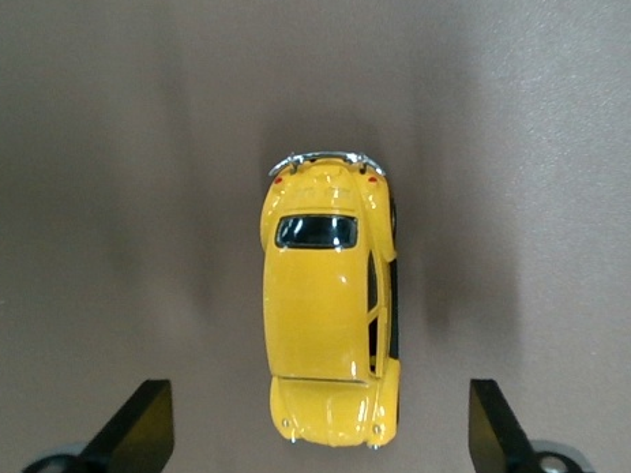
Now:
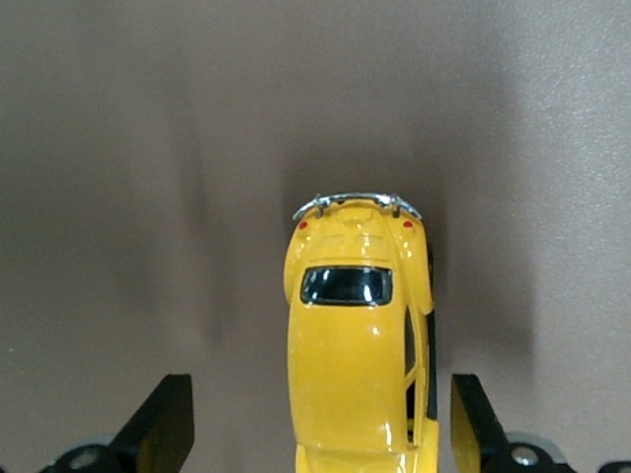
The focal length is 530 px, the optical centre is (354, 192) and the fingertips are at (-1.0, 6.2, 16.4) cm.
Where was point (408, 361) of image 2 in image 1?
[370, 299]
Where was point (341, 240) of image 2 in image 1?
[312, 192]
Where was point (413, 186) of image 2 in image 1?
[379, 147]
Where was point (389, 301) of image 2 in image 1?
[354, 245]
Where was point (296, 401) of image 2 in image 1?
[271, 336]
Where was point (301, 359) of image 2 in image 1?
[276, 297]
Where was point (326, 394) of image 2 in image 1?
[297, 328]
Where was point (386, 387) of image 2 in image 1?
[350, 321]
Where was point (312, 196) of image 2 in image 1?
[287, 155]
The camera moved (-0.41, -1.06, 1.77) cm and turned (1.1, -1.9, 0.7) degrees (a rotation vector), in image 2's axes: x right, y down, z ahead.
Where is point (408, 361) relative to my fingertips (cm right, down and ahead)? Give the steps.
Same point in image 1: (370, 299)
Lens distortion: small
Corrected for the turn = (370, 299) rotated by (-1.1, 1.9, -0.7) degrees = (389, 310)
Disparity in y = 310 - 361 = -51 px
Pixels from centre = 310 - 192 = 118 px
Depth = (focal length * move down - pixels from centre * move ahead) / disparity = (530 * (-1.06) - 118 * 1.77) / (-51) = (-561.8 - 208.86) / (-51) = -770.66 / (-51) = 15.1 cm
Right of the camera = (x - centre x) * depth / focal length = (408 - 354) * 15.1 / 530 = 1.5 cm
Down from the camera = (y - centre y) * depth / focal length = (361 - 192) * 15.1 / 530 = 4.8 cm
Offset = (right, down, depth) - fingertips = (1.5, 4.8, 15.1) - (-1.0, 6.2, 16.4) = (2.5, -1.4, -1.3) cm
Is that point where the fingertips would close? maybe
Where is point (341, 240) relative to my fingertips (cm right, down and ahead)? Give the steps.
Same point in image 1: (312, 192)
Lens distortion: small
Corrected for the turn = (312, 192) rotated by (-1.1, 1.9, -0.7) degrees = (330, 203)
Disparity in y = 203 - 240 = -37 px
Pixels from centre = 203 - 192 = 11 px
Depth = (focal length * move down - pixels from centre * move ahead) / disparity = (530 * (-1.06) - 11 * 1.77) / (-37) = (-561.8 - 19.47) / (-37) = -581.27 / (-37) = 15.7 cm
Right of the camera = (x - centre x) * depth / focal length = (341 - 354) * 15.7 / 530 = -0.4 cm
Down from the camera = (y - centre y) * depth / focal length = (240 - 192) * 15.7 / 530 = 1.4 cm
Offset = (right, down, depth) - fingertips = (-0.4, 1.4, 15.7) - (-1.0, 6.2, 16.4) = (0.6, -4.8, -0.7) cm
Is that point where the fingertips would close? no
